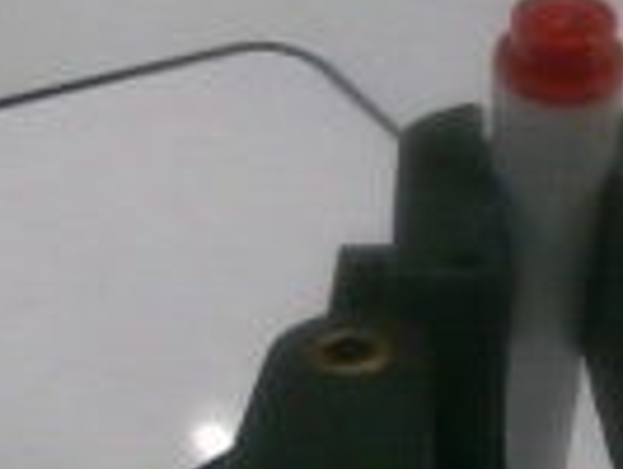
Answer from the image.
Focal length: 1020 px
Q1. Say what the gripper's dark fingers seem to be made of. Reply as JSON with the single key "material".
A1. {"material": "plastic"}

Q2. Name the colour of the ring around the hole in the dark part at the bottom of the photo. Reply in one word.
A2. Gold

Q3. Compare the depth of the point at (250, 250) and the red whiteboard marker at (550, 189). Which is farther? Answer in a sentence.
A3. Of the point at (250, 250) and the red whiteboard marker at (550, 189), the one sitting further away is the point at (250, 250).

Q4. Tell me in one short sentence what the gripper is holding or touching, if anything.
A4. The gripper is holding a pale cylinder that looks like a marker.

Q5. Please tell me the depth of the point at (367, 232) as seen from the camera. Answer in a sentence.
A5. The point at (367, 232) lies at roughly 235 mm from the camera.

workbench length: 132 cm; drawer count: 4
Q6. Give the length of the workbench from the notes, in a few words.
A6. 132 cm

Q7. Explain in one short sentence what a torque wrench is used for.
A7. A torque wrench is used to tighten a bolt or nut to a set torque.

